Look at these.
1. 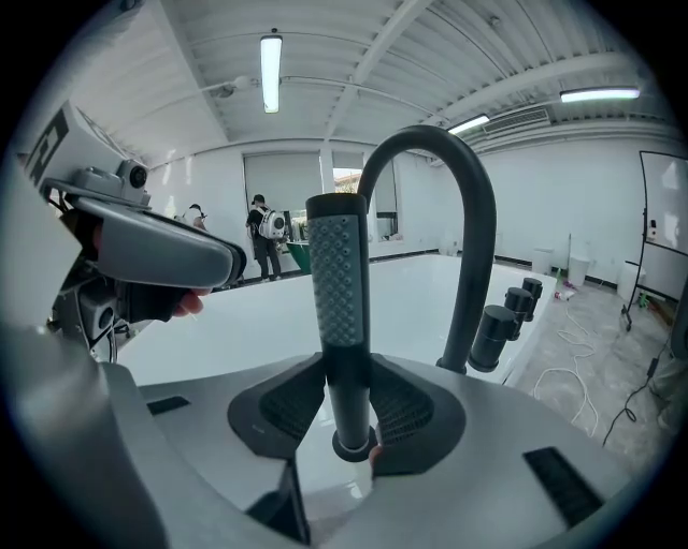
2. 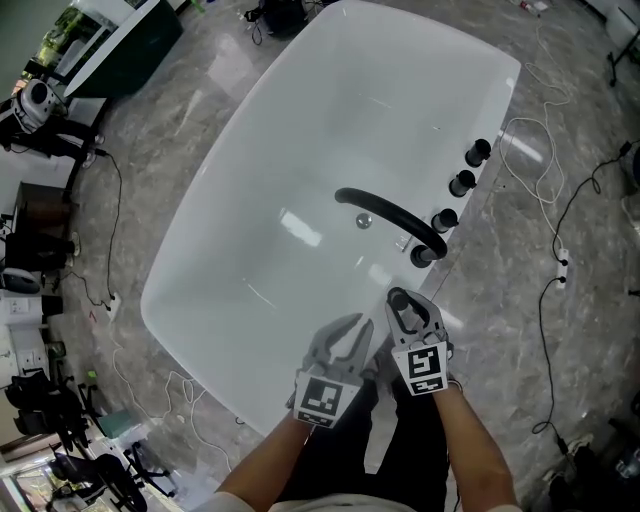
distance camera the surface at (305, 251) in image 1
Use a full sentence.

Measured from the camera, the surface at (305, 251) in image 1 is 2.55 metres away.

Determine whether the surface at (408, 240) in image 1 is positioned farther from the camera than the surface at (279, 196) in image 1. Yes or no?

Yes.

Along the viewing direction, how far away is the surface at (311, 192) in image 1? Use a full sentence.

The photo places the surface at (311, 192) in image 1 at a depth of 3.09 metres.

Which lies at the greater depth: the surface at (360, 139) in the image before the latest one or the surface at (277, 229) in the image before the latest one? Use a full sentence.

Comparing the surface at (277, 229) in the image before the latest one and the surface at (360, 139) in the image before the latest one, the more distant object is the surface at (360, 139) in the image before the latest one.

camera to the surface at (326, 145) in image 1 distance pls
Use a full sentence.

The camera is separated from the surface at (326, 145) in image 1 by 2.76 metres.

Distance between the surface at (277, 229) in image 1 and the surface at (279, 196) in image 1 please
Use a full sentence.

The Euclidean distance from the surface at (277, 229) in image 1 to the surface at (279, 196) in image 1 measures 1.13 metres.

